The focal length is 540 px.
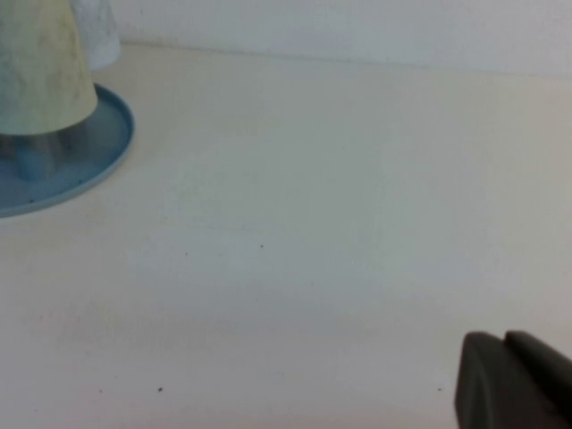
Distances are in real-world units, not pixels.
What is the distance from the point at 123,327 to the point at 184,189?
0.120 metres

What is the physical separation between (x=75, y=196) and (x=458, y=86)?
0.357 m

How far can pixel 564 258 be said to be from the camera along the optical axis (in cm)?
35.8

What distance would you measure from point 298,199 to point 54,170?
0.172 metres

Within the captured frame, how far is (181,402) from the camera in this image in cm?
26.6

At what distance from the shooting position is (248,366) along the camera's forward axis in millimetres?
283

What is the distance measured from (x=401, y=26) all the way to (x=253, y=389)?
0.382 meters

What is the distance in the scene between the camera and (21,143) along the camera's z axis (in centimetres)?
36.6

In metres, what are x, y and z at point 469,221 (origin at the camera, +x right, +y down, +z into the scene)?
(0.128, -0.003, 0.378)

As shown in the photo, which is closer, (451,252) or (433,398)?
(433,398)

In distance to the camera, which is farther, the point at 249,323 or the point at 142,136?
the point at 142,136

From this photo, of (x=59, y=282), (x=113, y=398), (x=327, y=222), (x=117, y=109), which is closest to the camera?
(x=113, y=398)

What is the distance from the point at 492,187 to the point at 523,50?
0.648 feet

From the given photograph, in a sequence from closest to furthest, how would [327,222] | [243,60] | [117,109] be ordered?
[327,222]
[117,109]
[243,60]

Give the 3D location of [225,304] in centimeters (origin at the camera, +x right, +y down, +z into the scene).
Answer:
(-3.4, 4.5, 31.1)

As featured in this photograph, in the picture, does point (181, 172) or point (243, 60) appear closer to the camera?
point (181, 172)

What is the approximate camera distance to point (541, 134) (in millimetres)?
465

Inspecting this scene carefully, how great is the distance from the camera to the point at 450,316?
31.7cm

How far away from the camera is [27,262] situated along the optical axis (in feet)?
1.062

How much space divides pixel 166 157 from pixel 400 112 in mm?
207

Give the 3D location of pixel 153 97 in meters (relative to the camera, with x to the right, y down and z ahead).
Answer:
(-0.111, -0.109, 0.463)

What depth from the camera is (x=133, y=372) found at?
27.6 centimetres

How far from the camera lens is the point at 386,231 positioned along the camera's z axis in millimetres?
364
